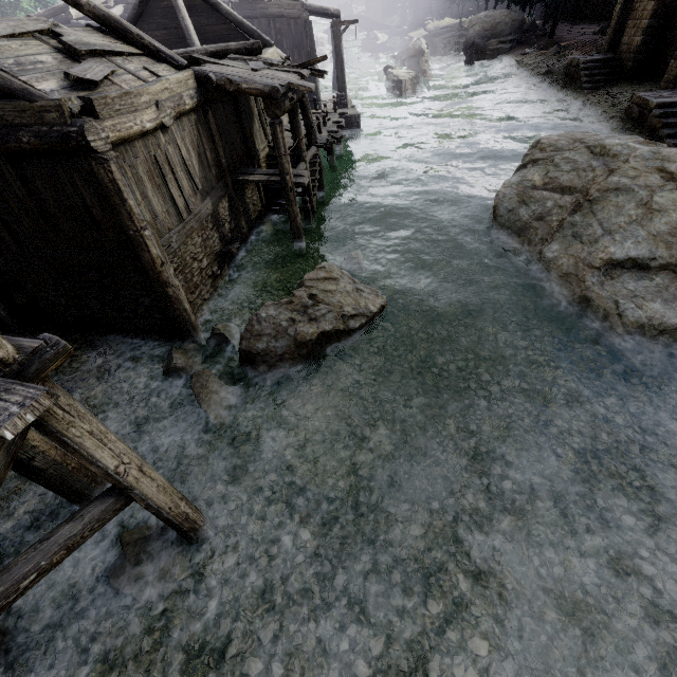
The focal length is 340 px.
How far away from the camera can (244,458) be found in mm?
7199

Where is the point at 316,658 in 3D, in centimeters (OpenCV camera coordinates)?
(-31, 465, 491)

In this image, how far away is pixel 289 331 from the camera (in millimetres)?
7973

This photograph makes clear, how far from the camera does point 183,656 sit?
5004 millimetres

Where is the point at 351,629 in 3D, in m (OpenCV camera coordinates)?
(0.20, 4.39, 5.10)

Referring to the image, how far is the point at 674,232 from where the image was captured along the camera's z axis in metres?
8.10

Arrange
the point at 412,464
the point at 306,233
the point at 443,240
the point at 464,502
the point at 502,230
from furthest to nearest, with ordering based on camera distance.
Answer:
the point at 306,233, the point at 443,240, the point at 502,230, the point at 412,464, the point at 464,502

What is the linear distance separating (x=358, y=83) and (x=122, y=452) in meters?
50.1

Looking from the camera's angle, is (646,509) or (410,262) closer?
(646,509)

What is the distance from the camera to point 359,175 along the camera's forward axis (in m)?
18.9

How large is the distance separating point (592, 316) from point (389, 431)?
613 cm

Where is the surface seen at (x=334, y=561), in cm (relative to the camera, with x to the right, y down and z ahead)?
(-6, 380, 578)

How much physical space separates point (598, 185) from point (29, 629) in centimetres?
1580

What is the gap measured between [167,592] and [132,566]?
2.38 ft

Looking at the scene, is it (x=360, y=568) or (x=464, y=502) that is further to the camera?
(x=464, y=502)

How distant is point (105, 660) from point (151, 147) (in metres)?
9.81

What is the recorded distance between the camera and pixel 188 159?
9.32 metres

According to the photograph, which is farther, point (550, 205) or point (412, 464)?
point (550, 205)

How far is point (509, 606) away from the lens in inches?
205

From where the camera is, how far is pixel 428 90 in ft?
114

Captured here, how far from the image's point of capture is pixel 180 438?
7.55 m

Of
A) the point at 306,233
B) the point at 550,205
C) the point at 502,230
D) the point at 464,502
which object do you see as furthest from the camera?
the point at 306,233

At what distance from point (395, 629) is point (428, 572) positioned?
965mm
